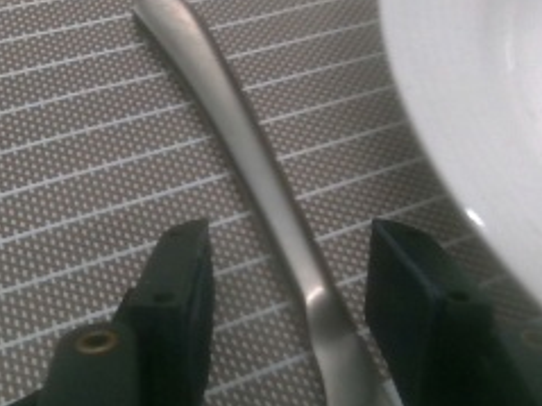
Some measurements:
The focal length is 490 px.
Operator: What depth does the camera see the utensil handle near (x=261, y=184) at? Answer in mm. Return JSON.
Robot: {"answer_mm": 129}
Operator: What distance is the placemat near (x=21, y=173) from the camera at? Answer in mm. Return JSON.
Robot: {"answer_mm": 124}
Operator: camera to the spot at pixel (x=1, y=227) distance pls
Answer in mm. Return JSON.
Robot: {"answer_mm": 117}
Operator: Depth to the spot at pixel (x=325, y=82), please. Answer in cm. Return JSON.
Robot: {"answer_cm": 15.0}
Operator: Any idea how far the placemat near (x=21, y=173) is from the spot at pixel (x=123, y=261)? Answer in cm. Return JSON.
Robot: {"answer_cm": 3.7}
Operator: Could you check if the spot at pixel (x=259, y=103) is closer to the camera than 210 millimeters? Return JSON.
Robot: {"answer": true}
